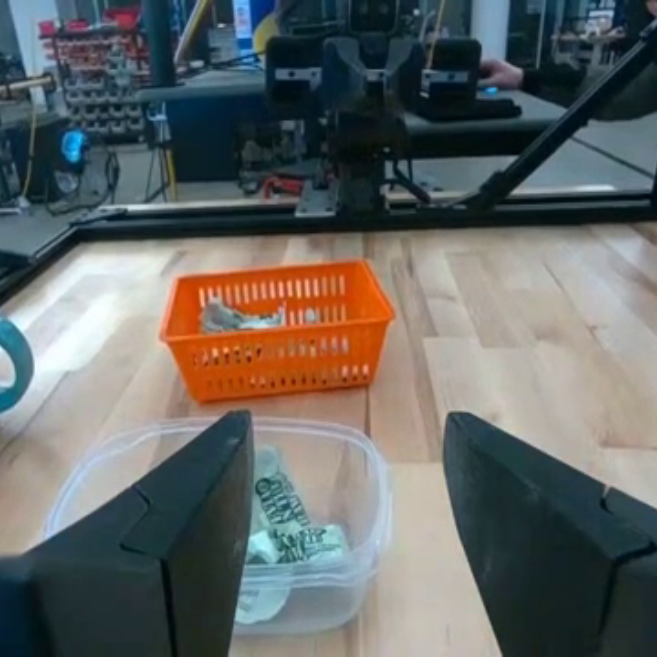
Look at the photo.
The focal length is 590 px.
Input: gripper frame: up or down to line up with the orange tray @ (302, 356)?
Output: It's down in the gripper's frame.
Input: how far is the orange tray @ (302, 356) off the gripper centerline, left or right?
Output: 0.008 m to the left, more or less.
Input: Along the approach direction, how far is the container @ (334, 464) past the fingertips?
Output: About 0.181 m along the axis.
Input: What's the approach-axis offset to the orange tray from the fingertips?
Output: 0.269 m.
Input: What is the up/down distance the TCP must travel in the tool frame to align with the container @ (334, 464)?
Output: I'd say 0.120 m down.
